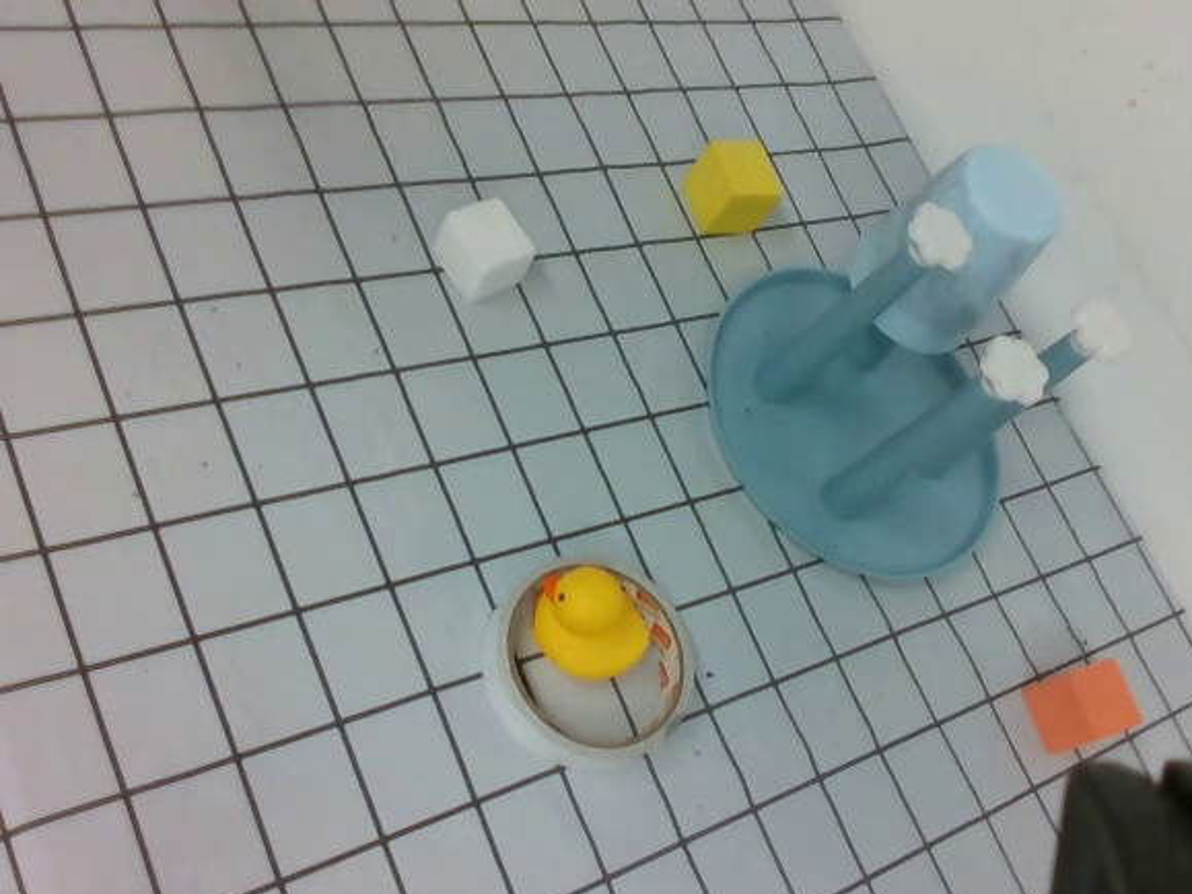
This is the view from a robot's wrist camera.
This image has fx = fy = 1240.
Report the longest visible dimension of the orange cube at (1081, 705). Use inches.

2.0 inches.

Let's figure out how wide the yellow cube at (733, 190) is. Use inches.

2.1 inches.

hey which is further back, the yellow duck or the orange cube at (1081, 705)

The orange cube.

